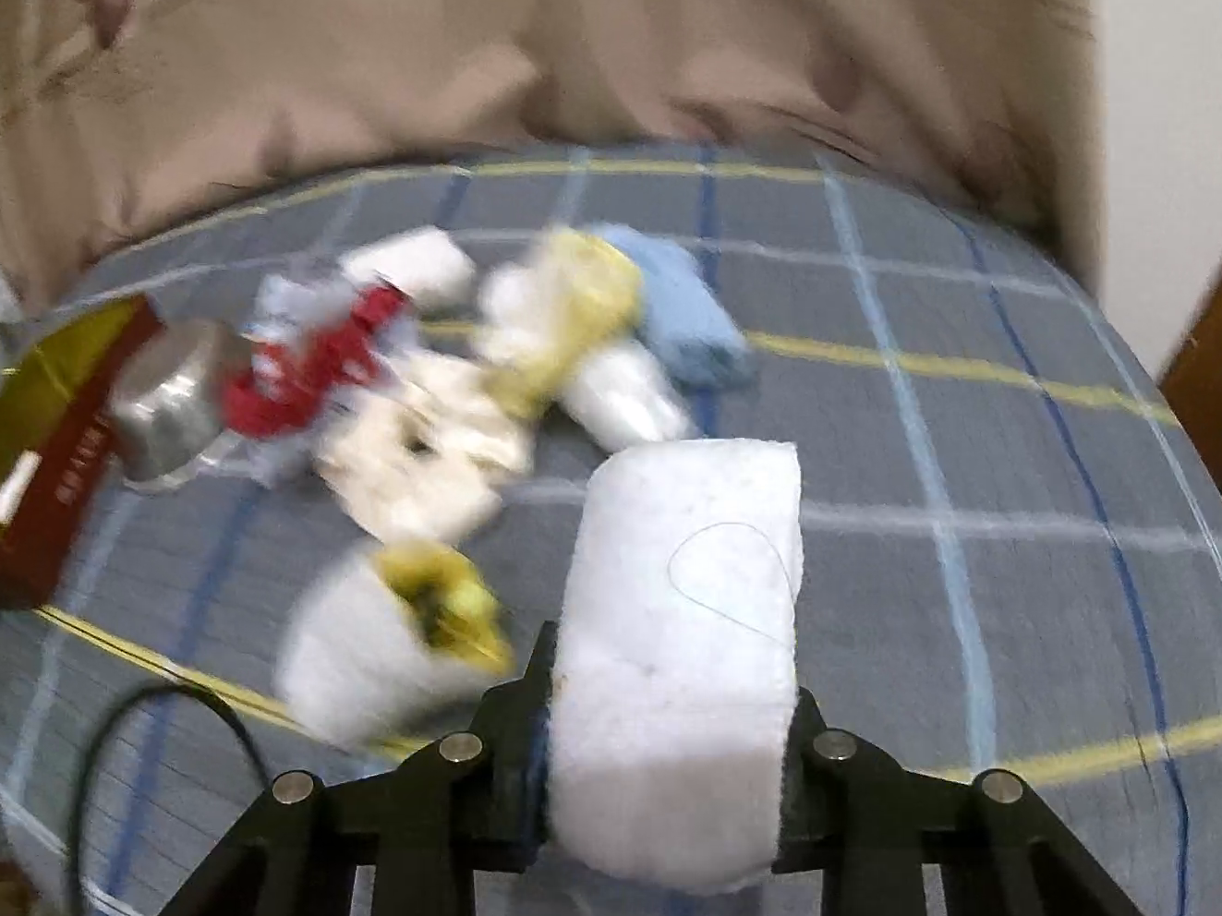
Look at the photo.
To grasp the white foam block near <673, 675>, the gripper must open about 3.9 cm.
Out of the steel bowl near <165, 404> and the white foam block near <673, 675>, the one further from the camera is the steel bowl.
